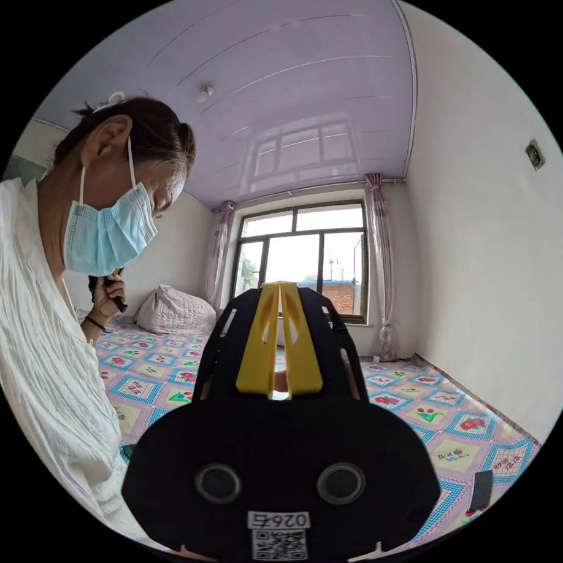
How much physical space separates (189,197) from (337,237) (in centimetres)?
263.1

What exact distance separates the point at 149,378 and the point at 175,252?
219.8 centimetres

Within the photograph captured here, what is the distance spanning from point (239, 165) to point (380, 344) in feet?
10.07

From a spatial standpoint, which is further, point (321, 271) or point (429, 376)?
point (321, 271)

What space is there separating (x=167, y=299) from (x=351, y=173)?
125.97 inches

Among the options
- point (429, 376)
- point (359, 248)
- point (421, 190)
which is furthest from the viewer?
point (359, 248)

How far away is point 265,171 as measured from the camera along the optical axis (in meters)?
2.29

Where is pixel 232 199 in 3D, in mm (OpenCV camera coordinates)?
(-895, -1497, 2912)

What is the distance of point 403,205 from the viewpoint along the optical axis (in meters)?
2.06

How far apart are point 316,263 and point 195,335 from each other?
82.11 inches

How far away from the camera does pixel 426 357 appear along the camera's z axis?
1.46 meters

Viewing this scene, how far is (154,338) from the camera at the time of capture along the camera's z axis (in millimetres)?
1634

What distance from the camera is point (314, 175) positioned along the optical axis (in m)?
2.35

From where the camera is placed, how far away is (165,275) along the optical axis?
7.788 ft

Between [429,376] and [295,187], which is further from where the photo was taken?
[295,187]

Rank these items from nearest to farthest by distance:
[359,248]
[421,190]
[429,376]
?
[429,376] → [421,190] → [359,248]

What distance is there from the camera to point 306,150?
6.211 ft

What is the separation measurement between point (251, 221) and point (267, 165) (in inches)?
47.80

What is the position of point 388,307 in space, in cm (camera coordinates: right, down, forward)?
(132.8, 31.6, 189.3)

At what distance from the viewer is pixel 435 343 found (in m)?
1.31

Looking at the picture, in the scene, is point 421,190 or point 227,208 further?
point 227,208

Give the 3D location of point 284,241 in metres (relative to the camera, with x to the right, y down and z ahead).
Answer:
(0.053, -0.665, 2.867)

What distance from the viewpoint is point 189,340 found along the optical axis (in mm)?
1915
